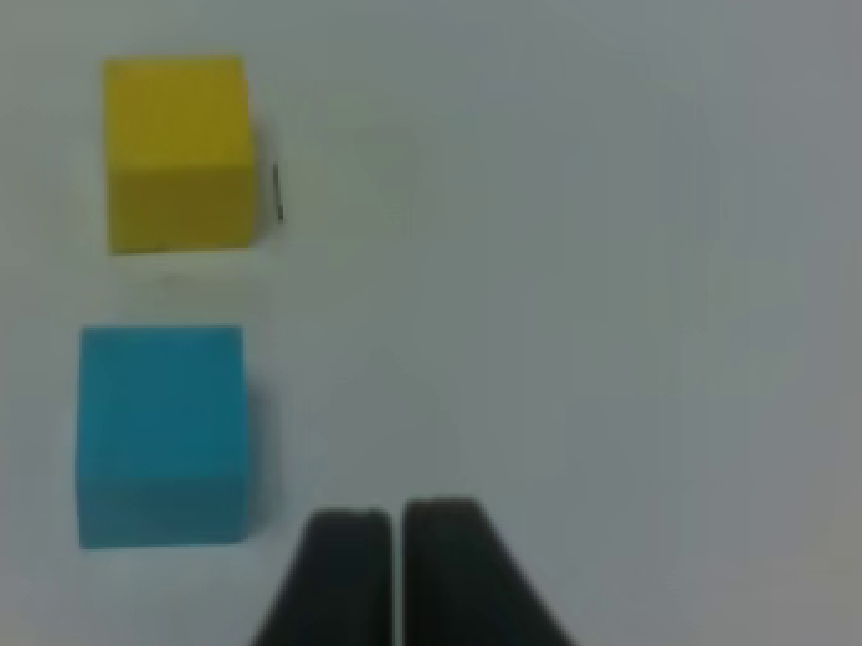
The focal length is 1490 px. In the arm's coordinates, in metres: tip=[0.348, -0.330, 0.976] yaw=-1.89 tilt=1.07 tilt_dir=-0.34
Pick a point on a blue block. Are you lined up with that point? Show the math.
Blue block: at (165, 403)
Spot straight below the gripper: below the image
Gap right in the image ~ -0.034 m
Gap up in the image ~ 0.130 m
Image right, in the arm's axes = (cos(yaw), sin(yaw)) = (cos(-1.89), sin(-1.89)) = (-0.314, -0.949)
Image up, in the arm's axes = (-sin(yaw), cos(yaw)) = (0.949, -0.314)
Move = gap right * image right + gap up * image up = -0.034 * (-0.314, -0.949) + 0.130 * (0.949, -0.314) = (0.134, -0.009) m
Target = tip + move = (0.348, -0.330) + (0.134, -0.009) = (0.482, -0.339) m
Length of the move = sqrt(0.134**2 + (-0.009)**2) = 0.134 m
Lined up (within 0.02 m)? 0.134 >= 0.02, so no
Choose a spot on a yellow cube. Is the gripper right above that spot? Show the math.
Yellow cube: at (182, 142)
Spot straight below the gripper: below the image
Gap right in the image ~ -0.034 m
Gap up in the image ~ 0.207 m
Image right, in the arm's axes = (cos(yaw), sin(yaw)) = (cos(-1.89), sin(-1.89)) = (-0.314, -0.949)
Image up, in the arm's axes = (-sin(yaw), cos(yaw)) = (0.949, -0.314)
Move = gap right * image right + gap up * image up = -0.034 * (-0.314, -0.949) + 0.207 * (0.949, -0.314) = (0.207, -0.033) m
Target = tip + move = (0.348, -0.330) + (0.207, -0.033) = (0.555, -0.363) m
Length of the move = sqrt(0.207**2 + (-0.033)**2) = 0.210 m
Lined up (within 0.02 m)? 0.210 >= 0.02, so no
